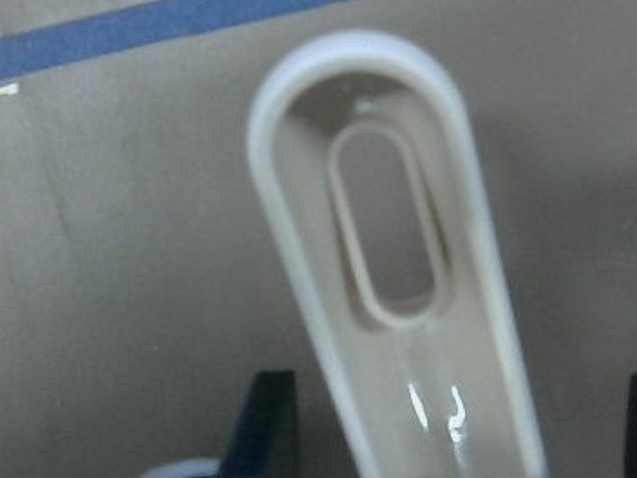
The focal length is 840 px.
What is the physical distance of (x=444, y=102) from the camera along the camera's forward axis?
17.5 cm

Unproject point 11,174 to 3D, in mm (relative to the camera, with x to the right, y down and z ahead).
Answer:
(-77, -16, 219)

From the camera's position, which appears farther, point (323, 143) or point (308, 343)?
point (308, 343)

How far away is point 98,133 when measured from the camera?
0.706ft

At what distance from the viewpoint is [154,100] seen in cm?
21.2

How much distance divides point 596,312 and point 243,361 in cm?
9.0

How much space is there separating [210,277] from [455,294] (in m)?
0.07

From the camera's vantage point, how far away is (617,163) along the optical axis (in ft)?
0.65

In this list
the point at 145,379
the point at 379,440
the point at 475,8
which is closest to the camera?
the point at 379,440

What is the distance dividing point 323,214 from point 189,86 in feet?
0.17

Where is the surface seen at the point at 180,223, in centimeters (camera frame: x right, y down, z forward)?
(-3.5, -0.4, 21.5)

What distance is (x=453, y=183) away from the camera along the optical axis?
0.18m

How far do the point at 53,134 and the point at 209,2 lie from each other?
0.169 ft

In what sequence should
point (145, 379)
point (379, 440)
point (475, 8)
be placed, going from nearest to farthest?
point (379, 440), point (475, 8), point (145, 379)

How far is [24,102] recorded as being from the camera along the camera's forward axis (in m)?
0.22

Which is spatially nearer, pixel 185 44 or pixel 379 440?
pixel 379 440

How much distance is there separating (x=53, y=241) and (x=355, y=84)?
9.1 centimetres

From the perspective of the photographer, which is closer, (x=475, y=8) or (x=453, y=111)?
(x=453, y=111)

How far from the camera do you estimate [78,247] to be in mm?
219

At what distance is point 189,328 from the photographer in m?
0.22

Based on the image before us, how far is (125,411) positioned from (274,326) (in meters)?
0.04

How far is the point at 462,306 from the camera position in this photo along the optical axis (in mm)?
170

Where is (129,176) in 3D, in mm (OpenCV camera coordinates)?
(-47, -16, 215)
